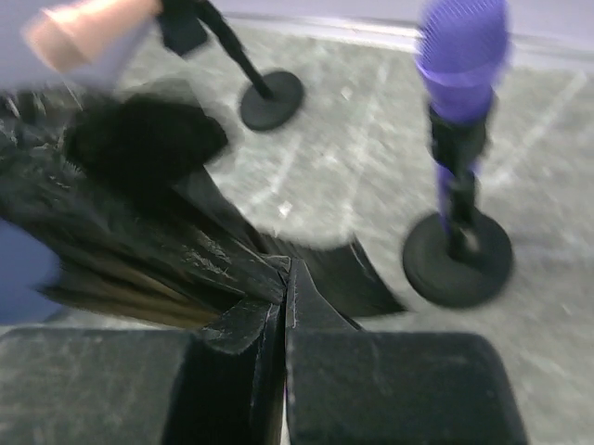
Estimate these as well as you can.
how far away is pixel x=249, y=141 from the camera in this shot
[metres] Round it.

0.57

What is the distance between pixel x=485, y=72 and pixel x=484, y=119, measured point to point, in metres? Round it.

0.04

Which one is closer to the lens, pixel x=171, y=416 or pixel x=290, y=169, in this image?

pixel x=171, y=416

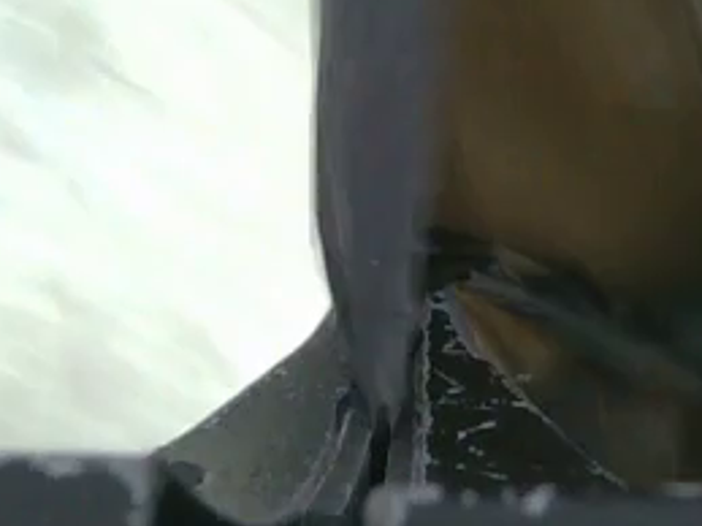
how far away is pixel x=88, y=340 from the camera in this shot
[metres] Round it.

0.42

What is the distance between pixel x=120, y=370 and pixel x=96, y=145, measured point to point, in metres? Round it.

0.09

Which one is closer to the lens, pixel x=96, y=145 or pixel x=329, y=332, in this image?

pixel x=329, y=332

